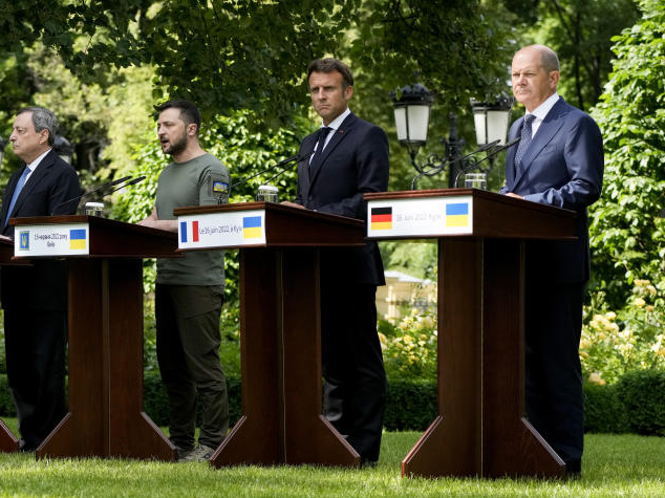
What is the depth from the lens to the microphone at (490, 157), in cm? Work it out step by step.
Edge pixels: (451, 185), (520, 138)
True size parallel to the image plane: about 39.4 cm
Size in pixels = sqrt((520 - 451)^2 + (185 - 138)^2) = 83 px
Focal length: about 2560 px
Depth = focal length * true size / size in pixels = 2560 * 39.4 / 83 = 1215.2 cm
